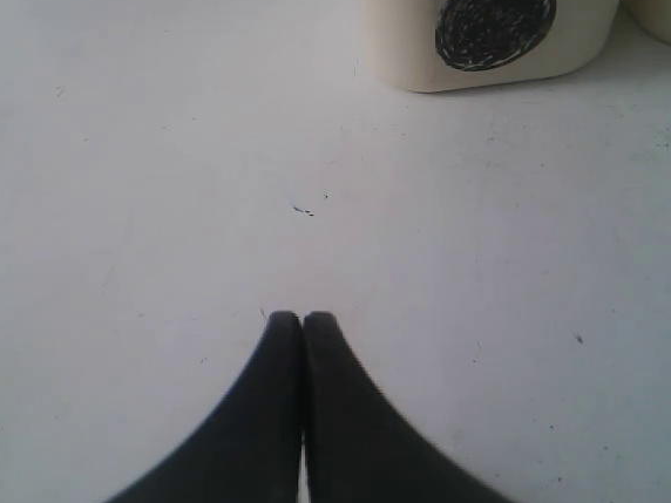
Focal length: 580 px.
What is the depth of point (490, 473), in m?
0.210
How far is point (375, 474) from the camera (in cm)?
6.5
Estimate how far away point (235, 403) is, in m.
0.082
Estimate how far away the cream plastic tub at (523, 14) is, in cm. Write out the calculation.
Real size ≈ 14.4 cm
Edges: (364, 18), (612, 18)
Size in the image = 612 − 364 = 248 px
Depth = focal length × real size ÷ size in the image = 580 × 14.4 ÷ 248 = 33.7 cm
